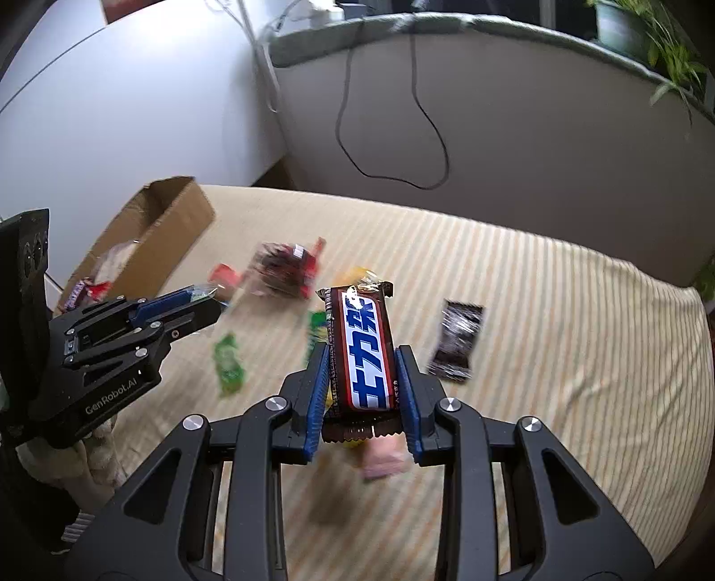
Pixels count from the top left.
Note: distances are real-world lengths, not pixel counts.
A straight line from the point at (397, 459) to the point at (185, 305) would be 15.7 cm long.
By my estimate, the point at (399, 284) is 21.3 cm from the camera.
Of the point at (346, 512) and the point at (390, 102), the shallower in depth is the point at (346, 512).
